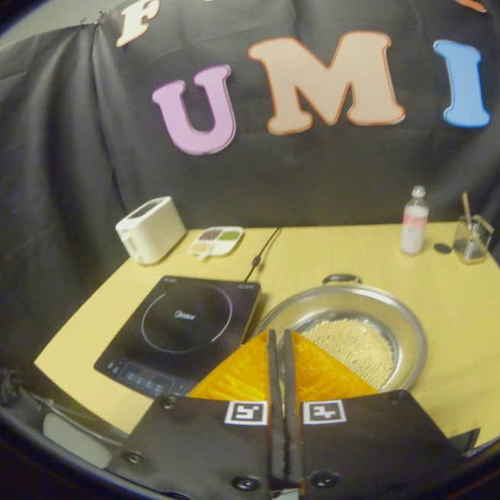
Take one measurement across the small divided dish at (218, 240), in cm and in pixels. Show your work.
Physical size ≈ 15.9 cm
Edge pixels: (192, 245), (242, 238)
Apparent size = √((242 − 192)² + (245 − 238)²) = 50 px
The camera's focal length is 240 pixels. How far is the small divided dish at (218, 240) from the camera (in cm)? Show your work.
Distance from the camera = focal length × physical size / apparent size = 240 × 15.9 / 50 = 76.3 cm
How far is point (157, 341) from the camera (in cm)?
34.2
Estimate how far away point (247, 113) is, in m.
0.595
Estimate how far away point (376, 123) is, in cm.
54.0
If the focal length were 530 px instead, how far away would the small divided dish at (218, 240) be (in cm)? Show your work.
Distance from the camera = focal length × physical size / apparent size = 530 × 15.9 / 50 = 168.5 cm
